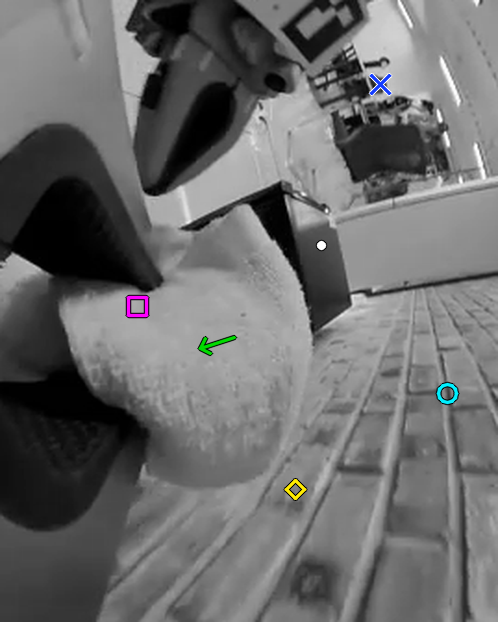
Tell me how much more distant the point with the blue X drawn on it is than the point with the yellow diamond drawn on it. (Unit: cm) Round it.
Approx. 345cm.

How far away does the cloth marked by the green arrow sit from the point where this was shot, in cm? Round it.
Approx. 8cm.

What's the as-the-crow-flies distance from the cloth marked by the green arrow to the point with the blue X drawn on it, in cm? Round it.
Approx. 567cm.

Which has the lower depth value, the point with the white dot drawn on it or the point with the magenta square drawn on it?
The point with the magenta square drawn on it.

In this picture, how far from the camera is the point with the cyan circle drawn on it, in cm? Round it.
Approx. 32cm.

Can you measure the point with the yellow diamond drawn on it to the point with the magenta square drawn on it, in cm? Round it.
Approx. 24cm.

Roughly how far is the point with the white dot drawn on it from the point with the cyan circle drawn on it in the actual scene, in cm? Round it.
Approx. 59cm.

